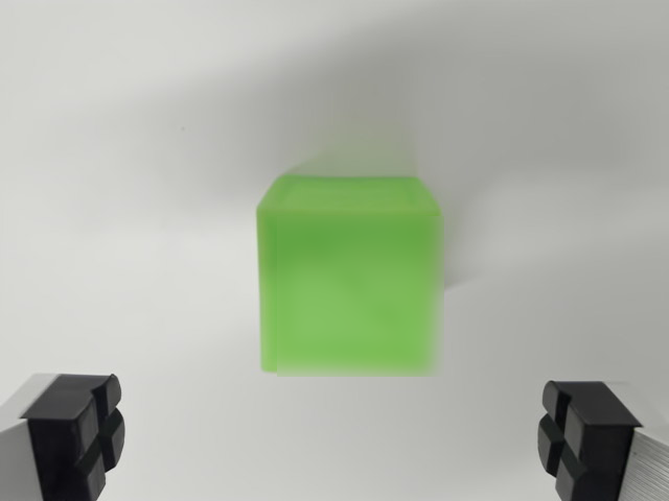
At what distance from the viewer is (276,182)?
0.197 meters

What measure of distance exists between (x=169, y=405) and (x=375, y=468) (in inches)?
3.80

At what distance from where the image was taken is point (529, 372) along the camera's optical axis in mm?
227

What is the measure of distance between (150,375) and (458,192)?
15.2cm

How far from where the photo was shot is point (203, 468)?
0.243 metres

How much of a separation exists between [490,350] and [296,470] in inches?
4.08

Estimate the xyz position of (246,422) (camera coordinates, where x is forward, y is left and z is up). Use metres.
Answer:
(0.236, 0.043, -0.076)

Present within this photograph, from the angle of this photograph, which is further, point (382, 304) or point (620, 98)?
point (620, 98)

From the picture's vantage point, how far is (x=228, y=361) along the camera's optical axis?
0.749ft

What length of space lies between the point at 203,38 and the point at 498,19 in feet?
0.346

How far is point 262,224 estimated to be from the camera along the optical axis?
158 millimetres

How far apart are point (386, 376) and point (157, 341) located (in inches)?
3.89

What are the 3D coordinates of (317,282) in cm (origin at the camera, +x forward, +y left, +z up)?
(16.3, 0.8, -0.9)

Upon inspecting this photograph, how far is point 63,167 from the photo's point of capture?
206 millimetres

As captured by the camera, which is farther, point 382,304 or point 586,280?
point 586,280

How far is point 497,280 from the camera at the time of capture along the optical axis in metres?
0.216

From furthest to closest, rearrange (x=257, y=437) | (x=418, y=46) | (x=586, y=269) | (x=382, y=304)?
(x=257, y=437) → (x=586, y=269) → (x=418, y=46) → (x=382, y=304)

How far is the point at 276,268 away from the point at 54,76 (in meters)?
0.116

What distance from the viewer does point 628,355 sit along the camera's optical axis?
0.735 feet

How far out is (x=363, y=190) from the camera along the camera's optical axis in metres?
0.185

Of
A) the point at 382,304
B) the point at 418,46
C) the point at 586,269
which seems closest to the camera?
the point at 382,304

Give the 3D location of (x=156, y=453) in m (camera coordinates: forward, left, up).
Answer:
(0.241, 0.084, -0.091)
